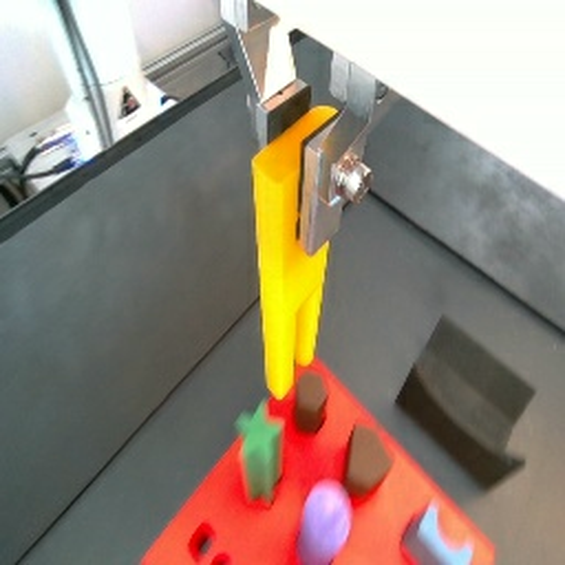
- Is the spot at (x=559, y=288) nearer the camera than the spot at (x=129, y=442), or is it the reverse?
= spot at (x=129, y=442)
- What's the camera's distance to the spot at (x=358, y=188)? Measure in inches.
= 4.5
- Let me know the depth of the spot at (x=548, y=345). Measure in inches.
= 18.6
- what depth is the spot at (x=60, y=526) at
Measure in inches.
= 14.5
- Estimate how far from the lens the spot at (x=133, y=486) is. Measure in inches.
= 15.3
- How far is the spot at (x=78, y=389) from me, looking through this camera? Measure in inches.
= 14.9
